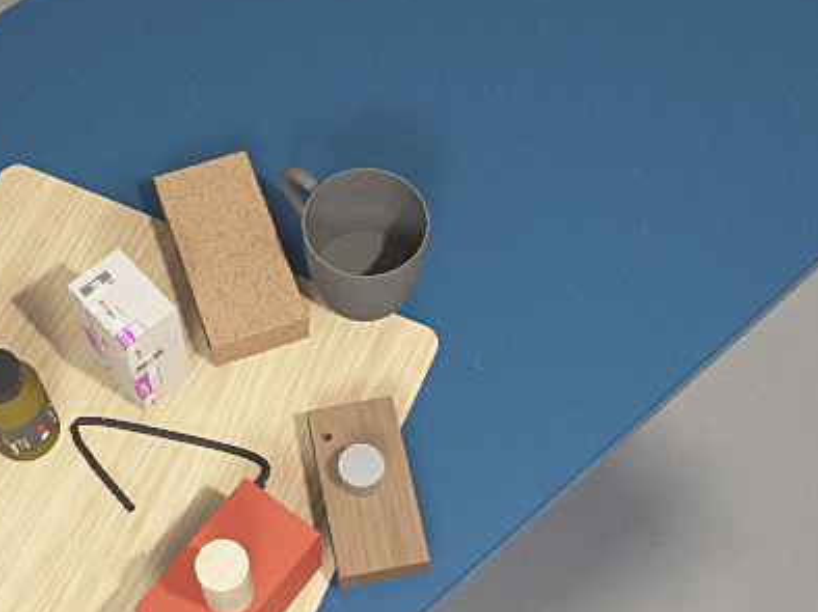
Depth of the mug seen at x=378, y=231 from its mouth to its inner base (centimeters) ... 7
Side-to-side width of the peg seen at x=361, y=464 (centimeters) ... 3
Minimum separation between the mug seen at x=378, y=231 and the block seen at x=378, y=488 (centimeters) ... 6
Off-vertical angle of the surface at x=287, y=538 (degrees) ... 90
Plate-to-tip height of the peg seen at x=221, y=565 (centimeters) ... 5
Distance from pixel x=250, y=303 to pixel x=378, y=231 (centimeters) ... 11
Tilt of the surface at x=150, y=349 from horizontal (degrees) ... 90
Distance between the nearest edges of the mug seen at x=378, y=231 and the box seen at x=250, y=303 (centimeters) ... 1
